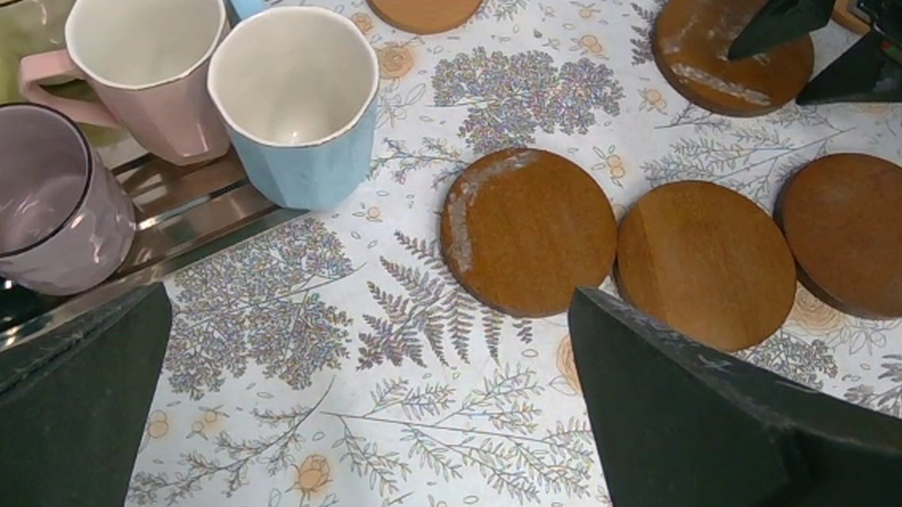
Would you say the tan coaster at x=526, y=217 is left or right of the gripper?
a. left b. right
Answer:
b
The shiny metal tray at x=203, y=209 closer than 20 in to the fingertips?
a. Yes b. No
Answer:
a
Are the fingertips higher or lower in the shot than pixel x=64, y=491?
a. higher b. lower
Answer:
a
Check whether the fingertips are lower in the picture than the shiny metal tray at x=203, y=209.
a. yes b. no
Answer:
a
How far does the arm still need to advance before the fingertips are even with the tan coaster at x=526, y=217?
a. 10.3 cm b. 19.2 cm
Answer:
b
